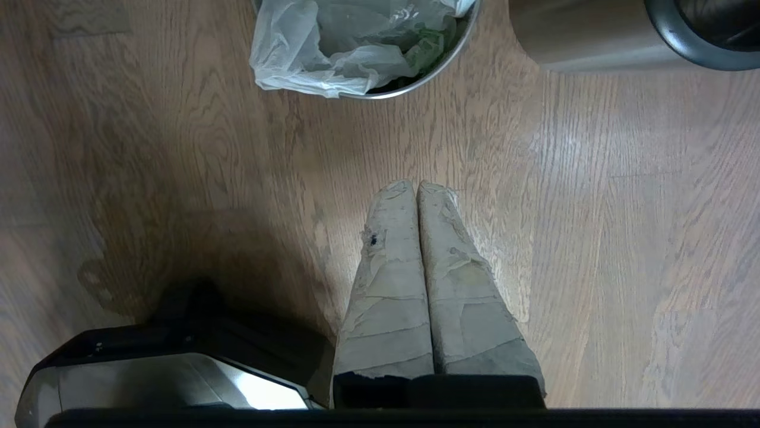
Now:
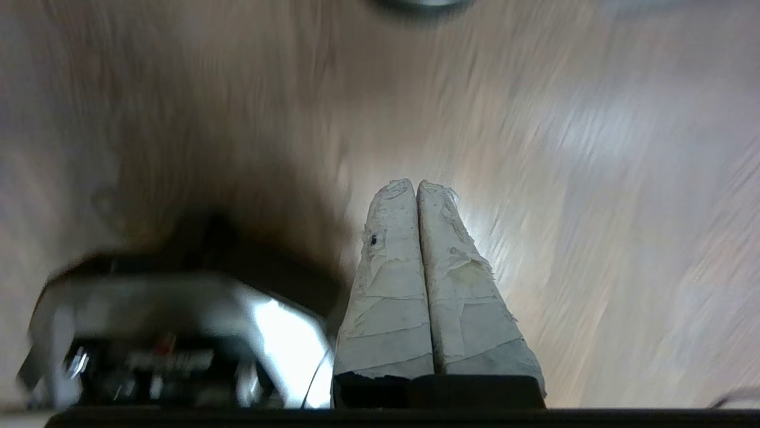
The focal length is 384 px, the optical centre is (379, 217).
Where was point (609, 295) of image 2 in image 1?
[589, 328]
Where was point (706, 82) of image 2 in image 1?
[650, 126]
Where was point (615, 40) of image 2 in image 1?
[561, 94]
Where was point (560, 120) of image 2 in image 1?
[520, 168]
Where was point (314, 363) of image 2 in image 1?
hidden
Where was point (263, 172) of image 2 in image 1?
[244, 236]
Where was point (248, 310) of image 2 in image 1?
[230, 378]
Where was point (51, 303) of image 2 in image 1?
[36, 385]
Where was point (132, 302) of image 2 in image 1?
[116, 380]
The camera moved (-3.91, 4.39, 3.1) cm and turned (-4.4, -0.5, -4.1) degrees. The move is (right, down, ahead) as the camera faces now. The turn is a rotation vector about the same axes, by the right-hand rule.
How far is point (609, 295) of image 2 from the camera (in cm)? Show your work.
Match in image 1: (589, 328)
Lens distortion: small
Without the rotation = (589, 328) rotated by (4.4, 0.5, 4.1) degrees = (582, 312)
Parallax in x = 582 - 609 = -27 px
Pixels from centre = 582 - 379 = 203 px
Depth = (focal length · move right - pixels from centre · move ahead) / parallax = (384 · (-3.91) - 203 · 3.1) / (-27) = (-1501.44 - 629.3) / (-27) = -2130.74 / (-27) = 78.9 cm
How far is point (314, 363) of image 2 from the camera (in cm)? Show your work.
Match in image 1: hidden, so can't triangulate
Depth by eye ≈ 57.1 cm
